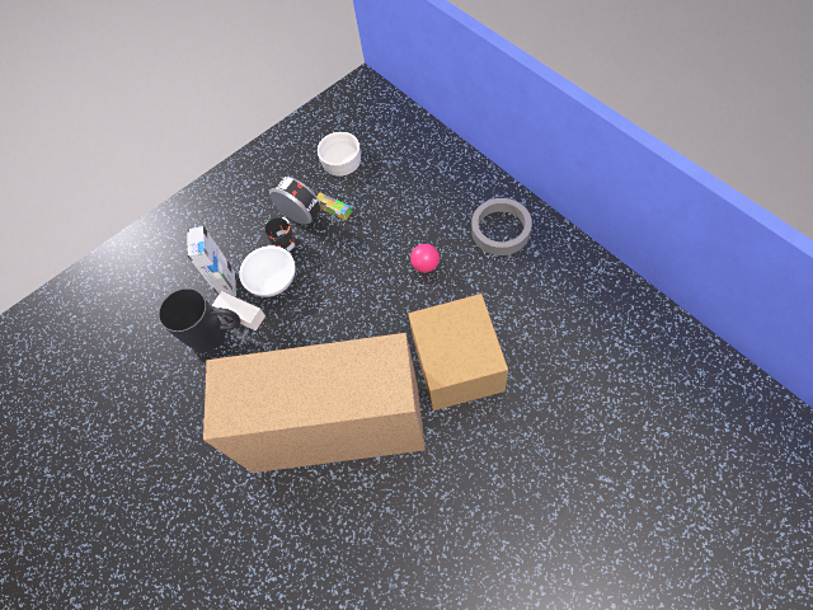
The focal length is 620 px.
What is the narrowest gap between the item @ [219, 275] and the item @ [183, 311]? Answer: 3.0 cm
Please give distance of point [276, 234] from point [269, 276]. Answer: 8.1 cm
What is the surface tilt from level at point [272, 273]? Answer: 0 degrees
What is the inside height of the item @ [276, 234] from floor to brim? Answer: 4.4 cm
